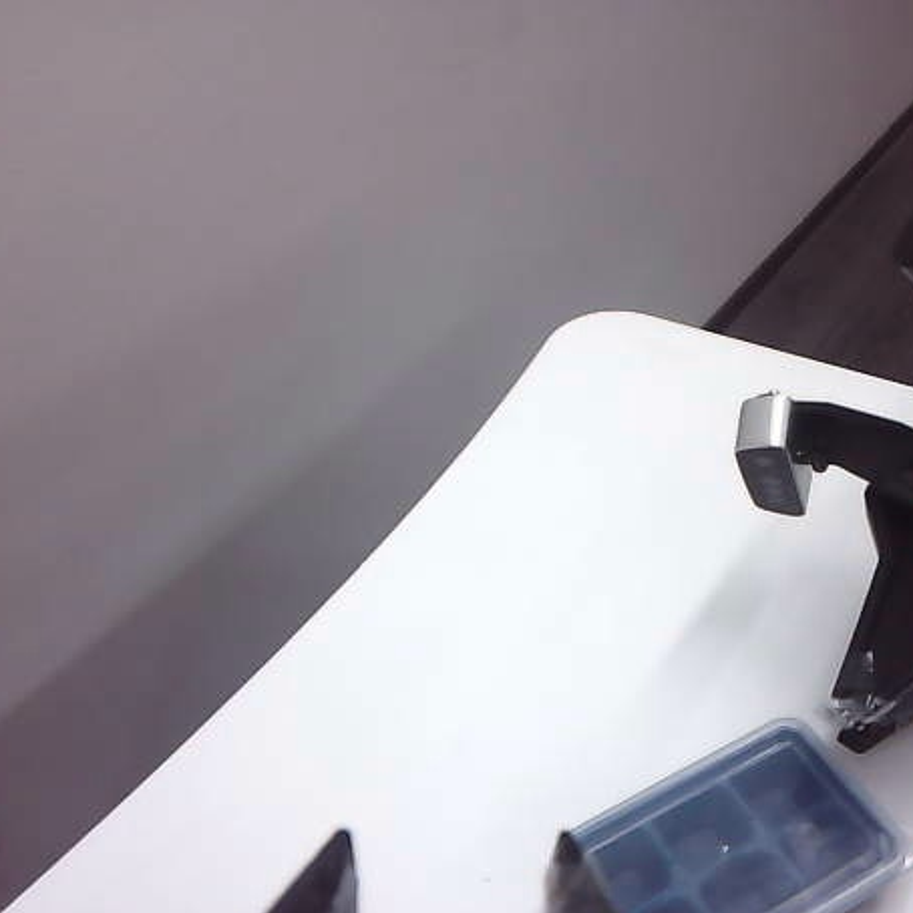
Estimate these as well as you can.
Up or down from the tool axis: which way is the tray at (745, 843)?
For pointing at the tray at (745, 843), the required vertical shift in the gripper's frame is down.
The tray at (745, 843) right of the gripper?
Yes
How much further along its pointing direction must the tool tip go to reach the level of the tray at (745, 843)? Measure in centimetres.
Depth-wise, along the approach, the tray at (745, 843) lies in front of the fingers by 17.1 cm.
